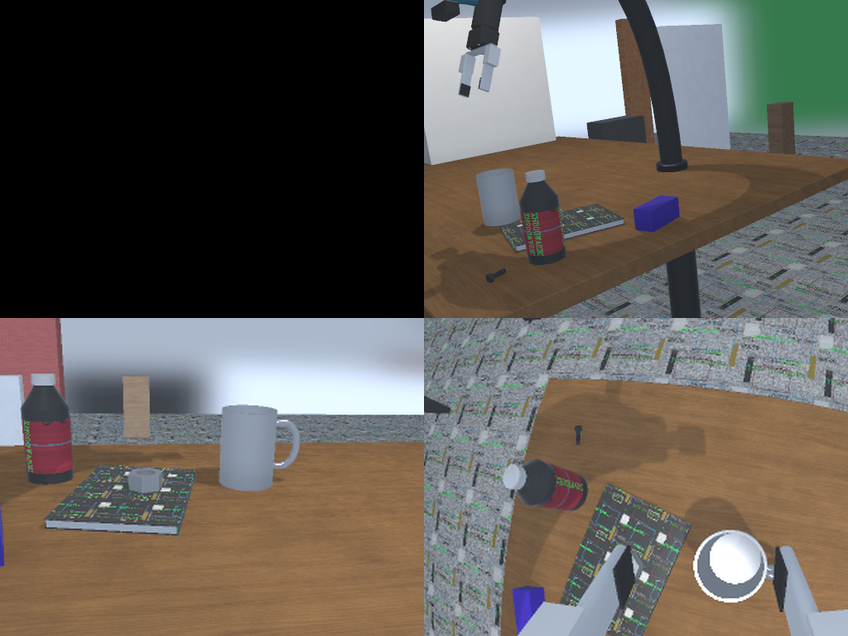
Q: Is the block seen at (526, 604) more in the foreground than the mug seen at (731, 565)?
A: No.
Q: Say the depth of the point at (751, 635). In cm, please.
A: About 35.8 cm.
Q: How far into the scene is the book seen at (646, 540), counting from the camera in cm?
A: About 42.4 cm from the camera.
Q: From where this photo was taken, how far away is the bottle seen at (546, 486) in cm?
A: It's about 39.0 cm away.
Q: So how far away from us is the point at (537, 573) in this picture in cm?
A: 49.7 cm, roughly.
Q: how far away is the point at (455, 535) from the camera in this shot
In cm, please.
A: Somewhere near 155.2 cm.
